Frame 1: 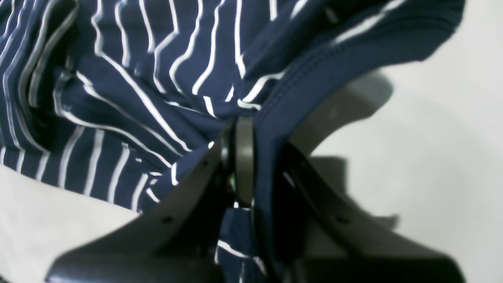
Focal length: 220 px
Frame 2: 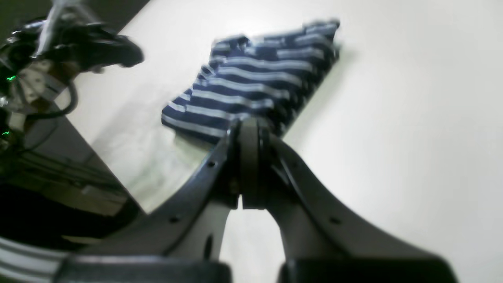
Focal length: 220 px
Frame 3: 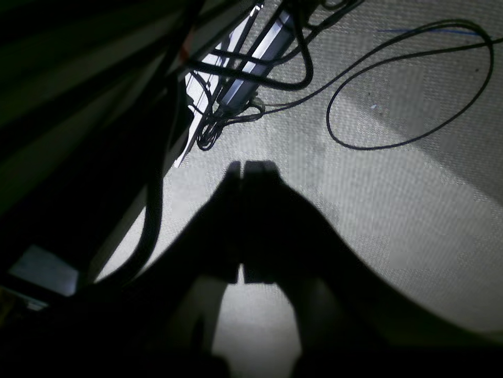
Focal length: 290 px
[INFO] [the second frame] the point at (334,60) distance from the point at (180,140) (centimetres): 29.3
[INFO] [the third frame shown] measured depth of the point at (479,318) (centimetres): 95.0
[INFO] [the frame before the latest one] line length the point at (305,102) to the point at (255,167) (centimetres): 25.2
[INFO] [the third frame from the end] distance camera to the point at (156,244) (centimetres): 4.8
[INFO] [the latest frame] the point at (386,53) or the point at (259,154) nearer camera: point at (386,53)
